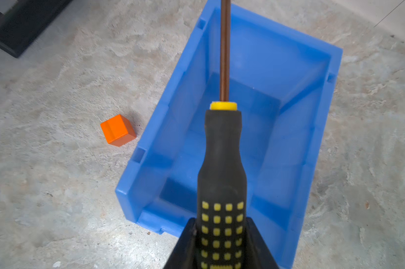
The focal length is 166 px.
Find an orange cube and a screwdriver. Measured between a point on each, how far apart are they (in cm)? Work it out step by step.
Orange cube: at (117, 129), depth ~ 22.5 cm
Screwdriver: at (222, 152), depth ~ 7.6 cm
Gap across the image ~ 14.0 cm
Depth gap = 22.5 - 7.6 = 14.9 cm
Distance = sqrt(gap across the image**2 + depth gap**2) = sqrt(14.0**2 + 14.9**2) = 20.4 cm
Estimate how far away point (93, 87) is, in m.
0.264
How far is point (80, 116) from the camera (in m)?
0.253
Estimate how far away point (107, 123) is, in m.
0.226
